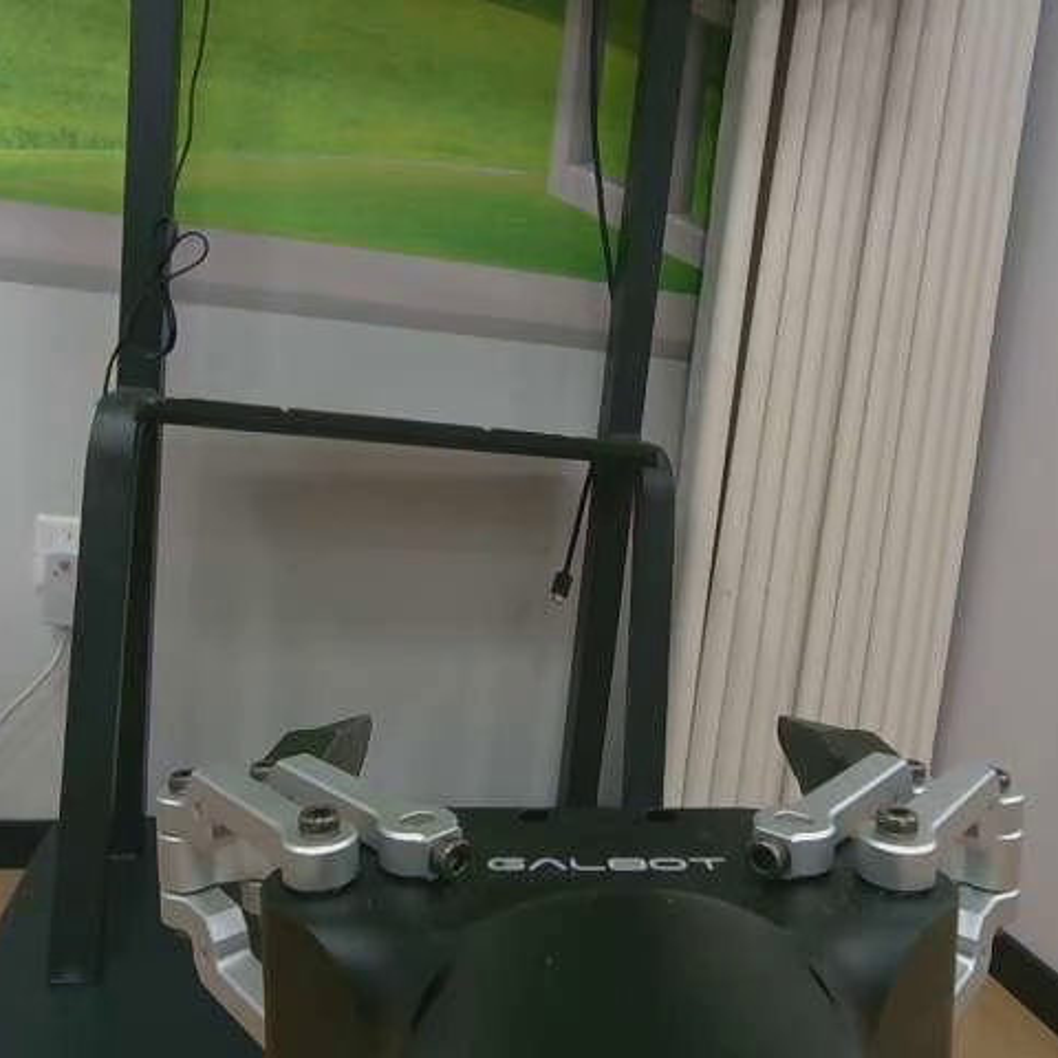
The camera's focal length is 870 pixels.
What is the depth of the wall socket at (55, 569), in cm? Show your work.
Actual size ≈ 12.3 cm
Opposite edges: (52, 624), (58, 516)
Size in pixels = √((58 - 52)² + (624 - 516)²) = 108 px
Distance = focal length × actual size / size in pixels = 870 × 12.3 / 108 = 99.1 cm
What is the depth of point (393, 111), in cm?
99.2
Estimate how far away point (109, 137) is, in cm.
93.5
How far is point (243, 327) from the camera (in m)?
0.999
